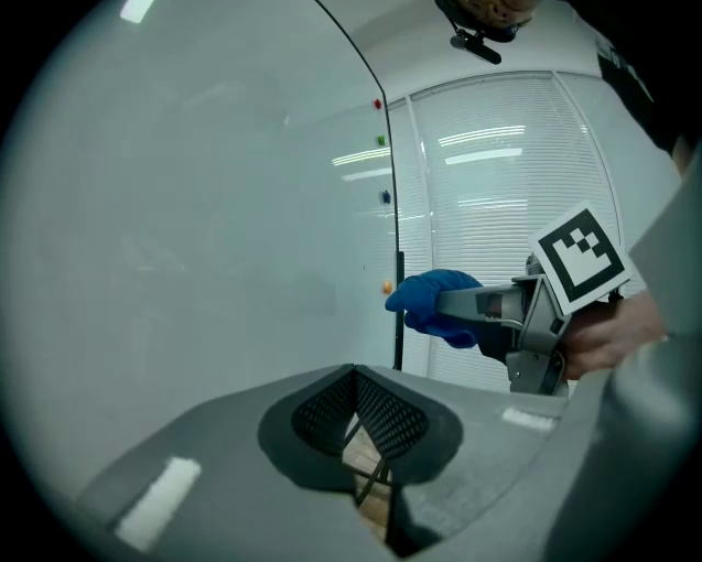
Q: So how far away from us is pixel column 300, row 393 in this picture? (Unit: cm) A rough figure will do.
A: The camera sees pixel column 300, row 393 at a depth of 7 cm.
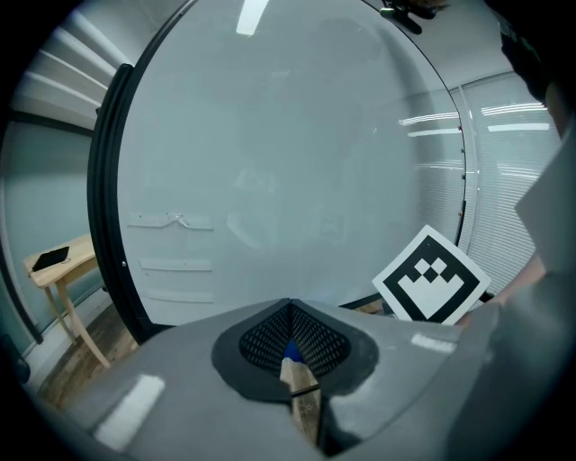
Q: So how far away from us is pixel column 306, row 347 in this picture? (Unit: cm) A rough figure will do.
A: The camera sees pixel column 306, row 347 at a depth of 8 cm.
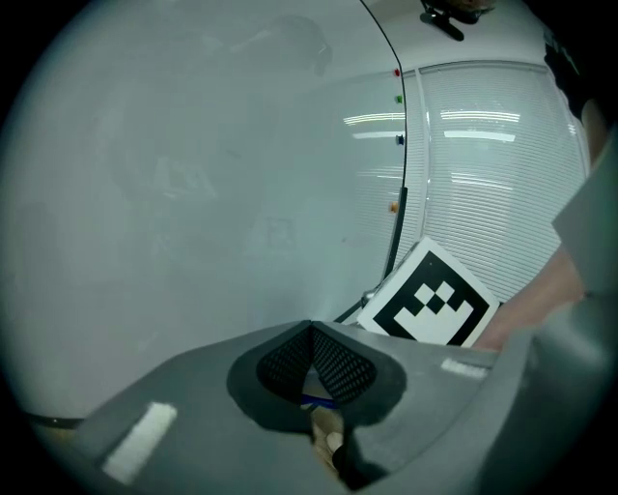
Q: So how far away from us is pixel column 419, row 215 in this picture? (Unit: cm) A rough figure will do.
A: The camera sees pixel column 419, row 215 at a depth of 75 cm.
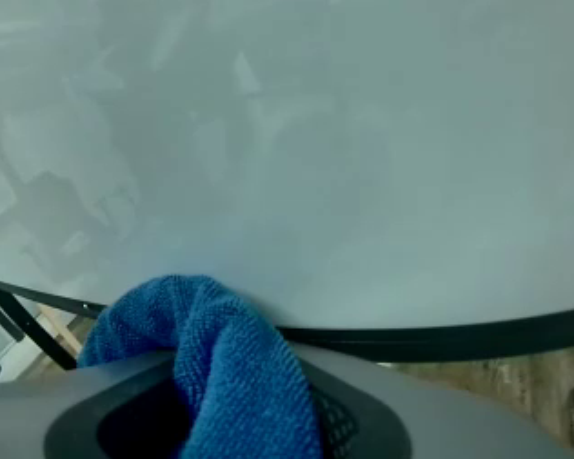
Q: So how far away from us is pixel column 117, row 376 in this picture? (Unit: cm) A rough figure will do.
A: The camera sees pixel column 117, row 376 at a depth of 7 cm.
